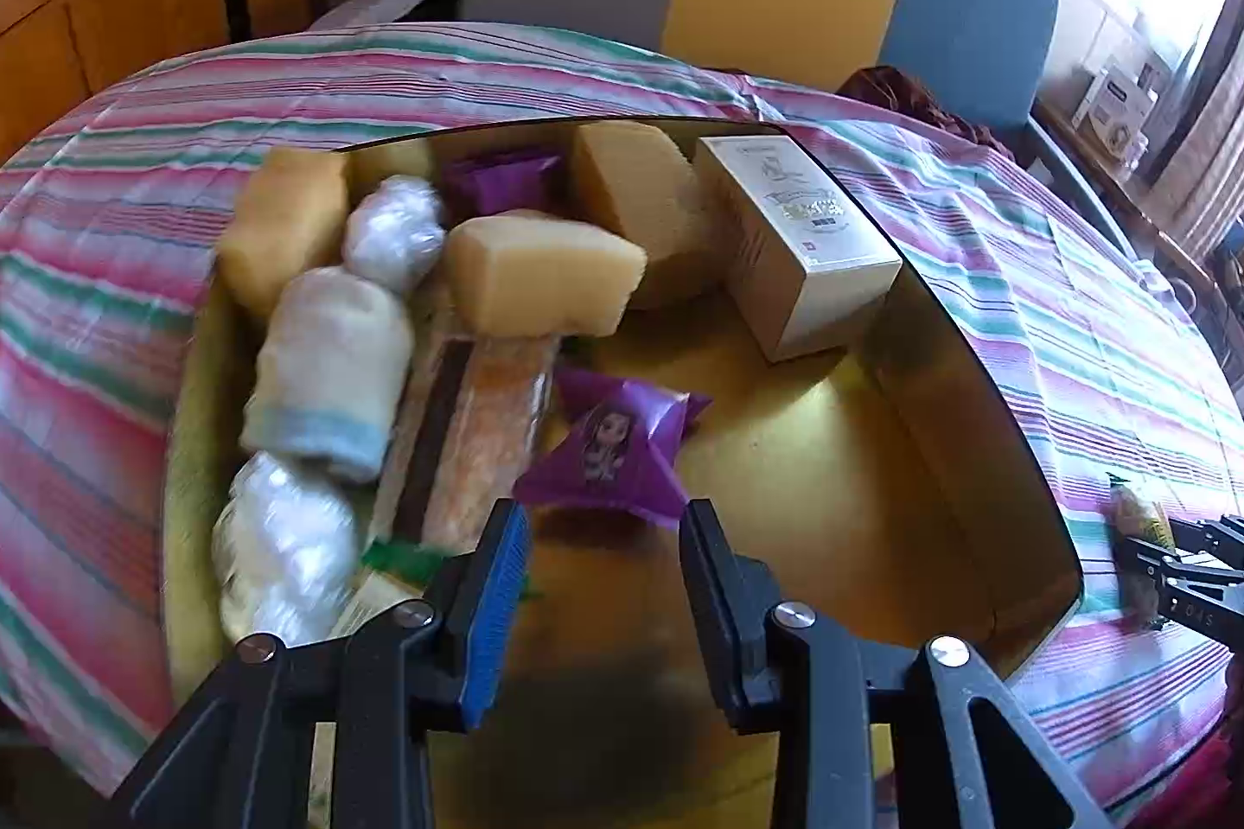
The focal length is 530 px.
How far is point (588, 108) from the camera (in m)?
0.342
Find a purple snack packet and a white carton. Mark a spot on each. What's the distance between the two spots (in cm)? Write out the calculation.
Purple snack packet: pixel (614, 451), depth ~ 14.8 cm
White carton: pixel (795, 234), depth ~ 18.5 cm
Difference across the image ~ 10.1 cm
Depth difference = 18.5 - 14.8 = 3.7 cm
Straight-line distance = sqrt(difference across the image**2 + depth difference**2) = sqrt(10.1**2 + 3.7**2) = 10.8 cm
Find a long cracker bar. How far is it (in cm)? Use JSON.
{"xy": [474, 443], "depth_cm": 16.4}
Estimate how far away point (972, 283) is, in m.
0.298
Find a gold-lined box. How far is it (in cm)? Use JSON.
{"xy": [943, 461], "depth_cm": 19.0}
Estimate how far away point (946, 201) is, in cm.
34.8
